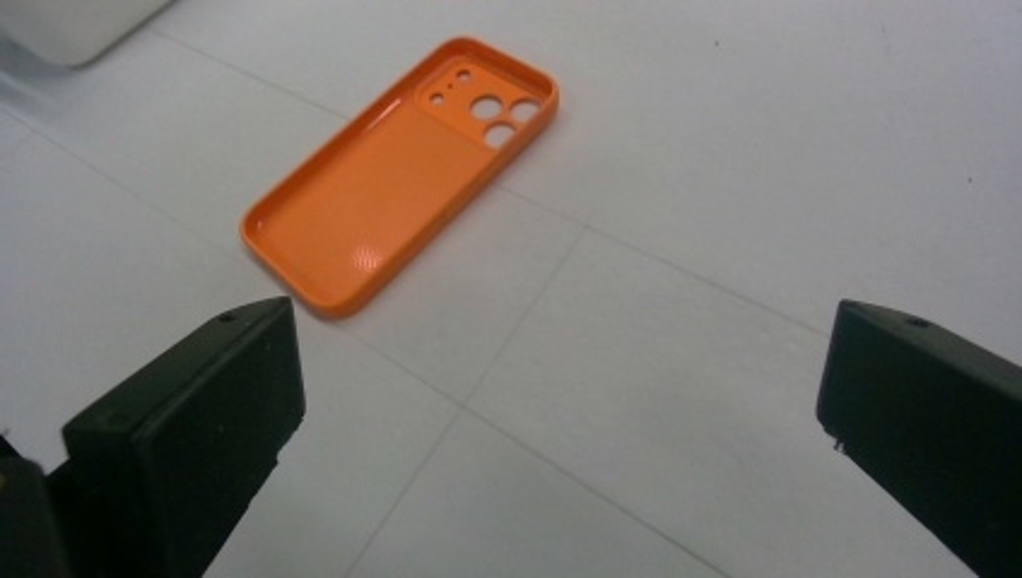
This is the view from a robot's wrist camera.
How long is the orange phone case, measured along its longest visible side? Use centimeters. I'd put the orange phone case at 15.6cm.
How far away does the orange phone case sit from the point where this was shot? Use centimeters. It's 24.0cm away.
